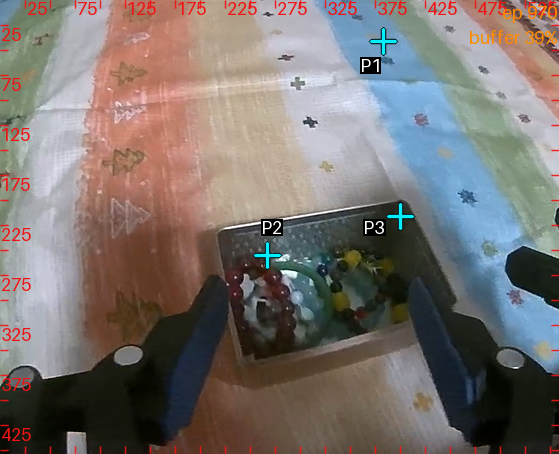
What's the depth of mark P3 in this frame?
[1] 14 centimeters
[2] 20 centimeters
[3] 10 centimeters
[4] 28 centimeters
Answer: [4]
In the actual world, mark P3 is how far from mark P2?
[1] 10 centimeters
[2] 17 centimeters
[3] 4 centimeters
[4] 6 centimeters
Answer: [1]
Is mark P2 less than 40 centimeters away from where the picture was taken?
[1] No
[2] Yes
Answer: [2]
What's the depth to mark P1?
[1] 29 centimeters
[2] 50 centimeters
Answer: [2]
